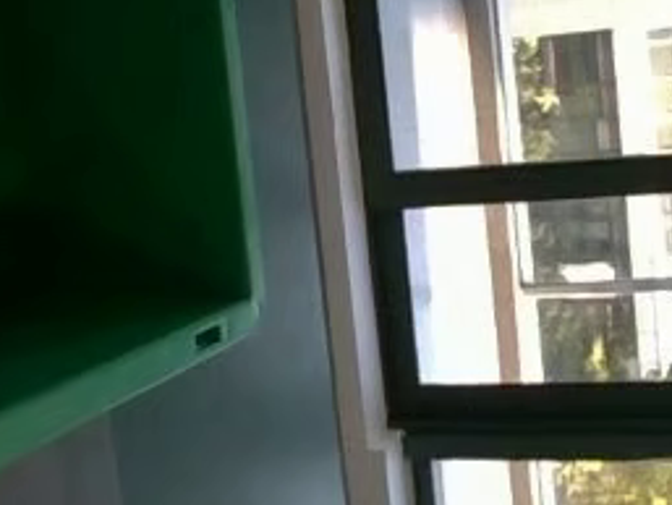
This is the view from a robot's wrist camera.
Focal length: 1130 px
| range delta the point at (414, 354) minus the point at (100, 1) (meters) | 2.7 |
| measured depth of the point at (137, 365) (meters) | 0.4 |
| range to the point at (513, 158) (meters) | 3.1 |
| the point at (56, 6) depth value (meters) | 0.5 |
